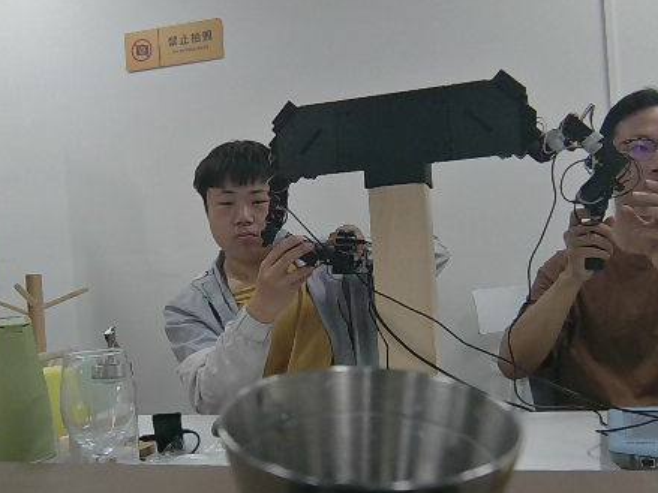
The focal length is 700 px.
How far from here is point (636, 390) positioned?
1.398m

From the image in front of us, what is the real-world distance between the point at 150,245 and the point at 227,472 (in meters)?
2.150

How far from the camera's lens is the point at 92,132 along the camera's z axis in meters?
2.680

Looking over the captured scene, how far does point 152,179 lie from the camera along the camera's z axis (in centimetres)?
261.9

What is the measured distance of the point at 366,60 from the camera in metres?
2.455

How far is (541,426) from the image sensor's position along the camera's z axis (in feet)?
3.535

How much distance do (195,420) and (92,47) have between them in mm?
1917

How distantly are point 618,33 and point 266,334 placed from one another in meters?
1.668

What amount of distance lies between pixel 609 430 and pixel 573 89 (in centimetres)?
165.0

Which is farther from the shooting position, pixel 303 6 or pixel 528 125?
pixel 303 6

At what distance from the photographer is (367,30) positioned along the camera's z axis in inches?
96.71

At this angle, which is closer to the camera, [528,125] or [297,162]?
[528,125]

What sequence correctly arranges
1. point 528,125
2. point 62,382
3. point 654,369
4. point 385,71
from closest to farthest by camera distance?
point 62,382
point 528,125
point 654,369
point 385,71

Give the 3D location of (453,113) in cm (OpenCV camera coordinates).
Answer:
(19.6, -21.0, 112.6)

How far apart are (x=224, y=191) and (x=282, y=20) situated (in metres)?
1.266

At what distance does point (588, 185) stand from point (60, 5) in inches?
91.06

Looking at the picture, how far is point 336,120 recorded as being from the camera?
1171 mm

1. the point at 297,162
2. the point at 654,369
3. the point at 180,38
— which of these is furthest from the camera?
the point at 180,38

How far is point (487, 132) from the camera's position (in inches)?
44.04

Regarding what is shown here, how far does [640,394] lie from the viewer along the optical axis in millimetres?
1394

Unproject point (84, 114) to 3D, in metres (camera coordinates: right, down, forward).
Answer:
(-0.944, -0.509, 2.688)

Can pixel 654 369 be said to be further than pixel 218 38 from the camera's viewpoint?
No

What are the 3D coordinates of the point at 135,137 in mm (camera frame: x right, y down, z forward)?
(-732, -414, 2638)
